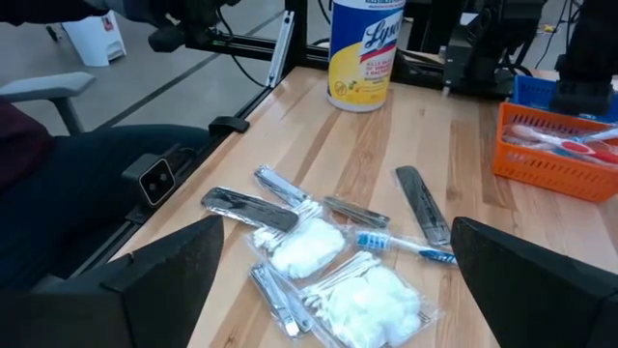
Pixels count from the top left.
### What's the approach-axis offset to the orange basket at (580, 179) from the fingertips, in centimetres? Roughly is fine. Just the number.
25

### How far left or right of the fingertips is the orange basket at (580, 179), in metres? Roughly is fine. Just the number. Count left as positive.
-0.31

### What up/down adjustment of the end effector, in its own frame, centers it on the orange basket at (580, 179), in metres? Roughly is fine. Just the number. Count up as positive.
-0.08

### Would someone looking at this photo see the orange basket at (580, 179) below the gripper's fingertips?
no

